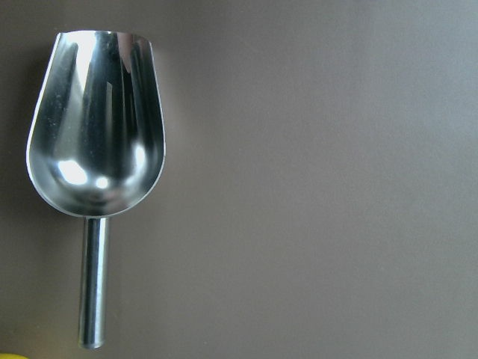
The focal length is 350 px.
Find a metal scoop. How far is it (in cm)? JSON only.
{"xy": [95, 147], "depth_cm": 27.2}
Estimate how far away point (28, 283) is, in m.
0.296
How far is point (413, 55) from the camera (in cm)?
30.4
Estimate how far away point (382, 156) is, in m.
0.311
